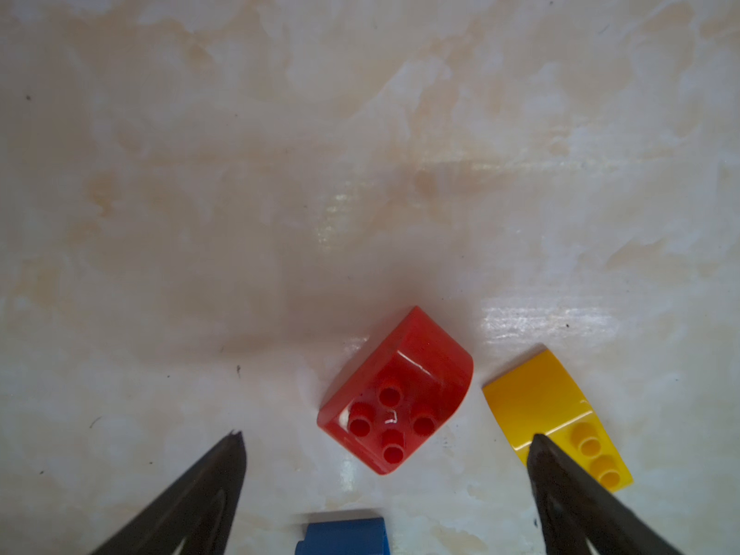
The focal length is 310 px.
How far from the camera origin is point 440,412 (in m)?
0.114

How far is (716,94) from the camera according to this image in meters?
0.094

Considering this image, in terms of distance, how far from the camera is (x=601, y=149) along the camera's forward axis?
10.2cm

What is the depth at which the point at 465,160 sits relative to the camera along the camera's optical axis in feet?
0.351

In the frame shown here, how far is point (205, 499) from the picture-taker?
0.078m

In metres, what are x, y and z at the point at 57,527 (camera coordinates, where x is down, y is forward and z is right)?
(0.123, 0.174, -0.163)

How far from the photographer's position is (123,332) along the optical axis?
5.42 inches

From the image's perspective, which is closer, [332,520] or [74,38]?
[74,38]

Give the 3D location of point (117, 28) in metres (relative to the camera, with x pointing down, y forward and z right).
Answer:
(-0.077, 0.106, -0.083)

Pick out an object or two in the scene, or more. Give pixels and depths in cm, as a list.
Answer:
- red brick (395, 412): 11.3 cm
- yellow brick (539, 398): 11.5 cm

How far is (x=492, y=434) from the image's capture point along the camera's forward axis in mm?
136

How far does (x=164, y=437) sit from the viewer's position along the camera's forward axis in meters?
0.152

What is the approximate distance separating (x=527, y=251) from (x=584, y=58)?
0.060 metres

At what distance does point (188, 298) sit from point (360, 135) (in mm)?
92

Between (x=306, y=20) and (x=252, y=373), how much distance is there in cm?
12.6

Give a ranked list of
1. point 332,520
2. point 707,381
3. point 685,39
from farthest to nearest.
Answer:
point 332,520 > point 707,381 > point 685,39

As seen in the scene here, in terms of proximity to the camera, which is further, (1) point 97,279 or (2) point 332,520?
(2) point 332,520

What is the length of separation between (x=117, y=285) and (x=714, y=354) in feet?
0.796
